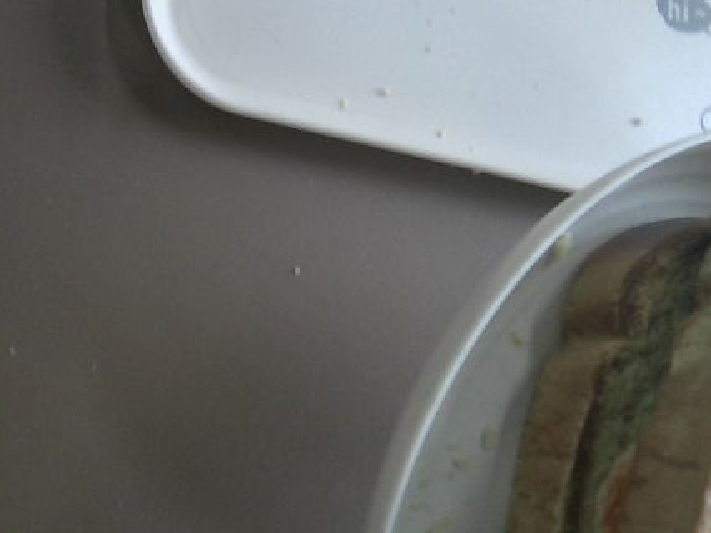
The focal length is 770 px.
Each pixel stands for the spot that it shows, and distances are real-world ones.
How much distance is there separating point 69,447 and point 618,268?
0.153m

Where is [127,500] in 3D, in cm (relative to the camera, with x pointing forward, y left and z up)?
(22.4, 6.6, -6.7)

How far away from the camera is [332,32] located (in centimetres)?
23.8

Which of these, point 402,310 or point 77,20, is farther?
point 402,310

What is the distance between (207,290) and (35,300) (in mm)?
48

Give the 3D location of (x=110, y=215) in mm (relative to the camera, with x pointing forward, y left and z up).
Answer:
(216, 70, 14)

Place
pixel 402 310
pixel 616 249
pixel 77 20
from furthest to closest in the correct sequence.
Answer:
pixel 402 310 > pixel 77 20 > pixel 616 249

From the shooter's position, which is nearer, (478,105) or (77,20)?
(77,20)

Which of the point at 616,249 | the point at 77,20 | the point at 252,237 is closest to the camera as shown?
the point at 616,249

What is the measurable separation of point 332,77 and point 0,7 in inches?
3.84

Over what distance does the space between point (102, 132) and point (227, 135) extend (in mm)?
36

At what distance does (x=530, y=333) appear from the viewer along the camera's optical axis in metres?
0.184

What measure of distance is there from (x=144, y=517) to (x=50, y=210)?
92 mm

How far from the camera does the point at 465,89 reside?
257mm

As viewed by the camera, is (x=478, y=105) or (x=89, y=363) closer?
(x=89, y=363)

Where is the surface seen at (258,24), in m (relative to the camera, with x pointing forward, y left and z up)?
(0.229, 0.029, 0.073)

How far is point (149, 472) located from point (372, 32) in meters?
0.150

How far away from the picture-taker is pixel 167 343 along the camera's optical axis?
225mm

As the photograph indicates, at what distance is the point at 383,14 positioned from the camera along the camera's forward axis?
245 mm

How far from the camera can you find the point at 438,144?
0.833 ft

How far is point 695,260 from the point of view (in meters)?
0.173

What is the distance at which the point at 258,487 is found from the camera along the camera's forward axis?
0.239m

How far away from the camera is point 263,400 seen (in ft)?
0.780
